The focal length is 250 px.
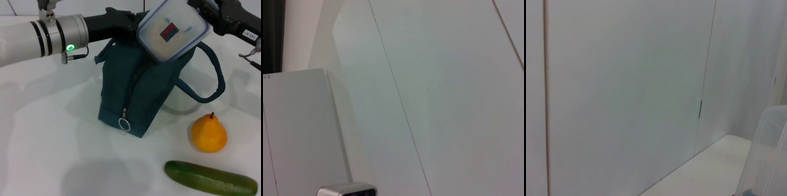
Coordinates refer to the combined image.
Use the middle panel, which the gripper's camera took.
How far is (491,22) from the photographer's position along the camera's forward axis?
17.21 inches

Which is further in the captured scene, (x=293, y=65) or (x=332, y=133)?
(x=293, y=65)

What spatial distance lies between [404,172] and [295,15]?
1.493 m

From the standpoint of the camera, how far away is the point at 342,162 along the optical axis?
1314 millimetres

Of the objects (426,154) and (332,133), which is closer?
(426,154)

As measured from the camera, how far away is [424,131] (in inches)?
26.35

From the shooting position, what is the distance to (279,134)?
4.089 feet

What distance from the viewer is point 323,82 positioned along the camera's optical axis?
54.61 inches

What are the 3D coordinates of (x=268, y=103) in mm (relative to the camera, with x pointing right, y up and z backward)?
(-651, -23, -1267)

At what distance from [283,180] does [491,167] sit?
1.053 meters

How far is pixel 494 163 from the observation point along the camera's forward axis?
486 millimetres

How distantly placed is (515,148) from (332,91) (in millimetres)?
1090

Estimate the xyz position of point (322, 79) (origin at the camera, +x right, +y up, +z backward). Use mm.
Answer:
(-414, 107, -1389)

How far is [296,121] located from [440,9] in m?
1.018

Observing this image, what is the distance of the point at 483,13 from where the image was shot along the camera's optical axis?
1.470 ft

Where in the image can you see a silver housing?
(346, 189)

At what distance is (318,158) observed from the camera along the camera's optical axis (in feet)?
4.194

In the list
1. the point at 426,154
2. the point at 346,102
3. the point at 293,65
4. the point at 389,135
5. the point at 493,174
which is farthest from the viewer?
the point at 293,65
